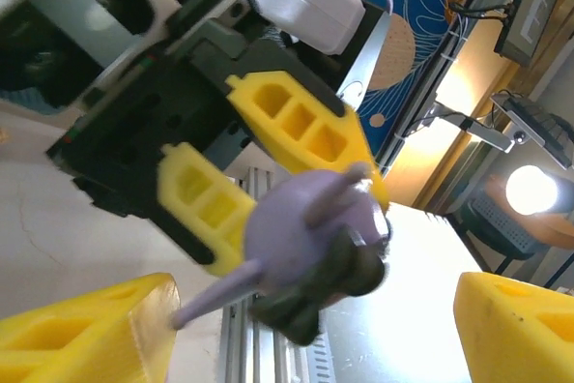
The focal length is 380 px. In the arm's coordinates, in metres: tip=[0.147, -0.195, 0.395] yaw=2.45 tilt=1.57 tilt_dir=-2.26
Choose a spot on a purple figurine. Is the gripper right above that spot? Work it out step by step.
Purple figurine: at (316, 233)
Going straight down, the gripper lands at: (316, 291)
Error right in the image: about -0.006 m
Error up in the image: about 0.001 m
Image right, in the arm's axes = (cos(yaw), sin(yaw)) = (cos(2.45), sin(2.45)) = (-0.770, 0.638)
Image up, in the arm's axes = (-sin(yaw), cos(yaw)) = (-0.638, -0.770)
Move = error right * image right + error up * image up = -0.006 * (-0.770, 0.638) + 0.001 * (-0.638, -0.770) = (0.004, -0.005) m
Target = tip + move = (0.147, -0.195) + (0.004, -0.005) = (0.151, -0.200) m
Length of the move = sqrt(0.004^2 + (-0.005)^2) = 0.006 m
Lined up (within 0.02 m)? 0.006 < 0.02, so yes
